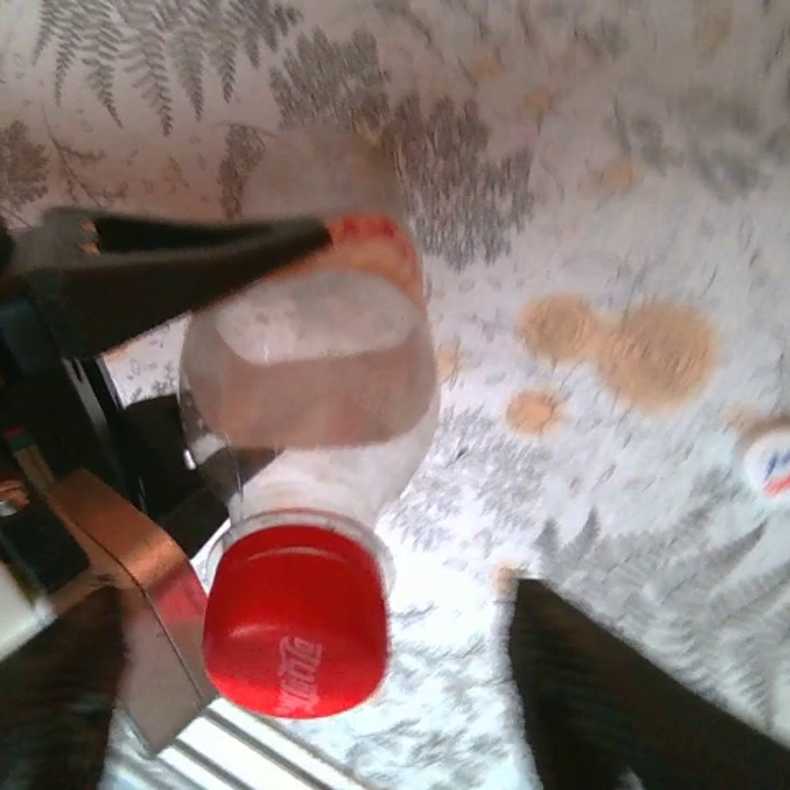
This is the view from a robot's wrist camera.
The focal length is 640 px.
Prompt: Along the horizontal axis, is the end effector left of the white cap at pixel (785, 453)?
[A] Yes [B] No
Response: [A] Yes

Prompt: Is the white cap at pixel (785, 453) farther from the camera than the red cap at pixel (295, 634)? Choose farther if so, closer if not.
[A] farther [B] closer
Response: [A] farther

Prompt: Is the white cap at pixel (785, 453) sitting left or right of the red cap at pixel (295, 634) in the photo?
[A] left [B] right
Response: [B] right

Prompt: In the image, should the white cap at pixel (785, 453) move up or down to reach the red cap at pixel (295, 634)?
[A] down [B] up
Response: [A] down

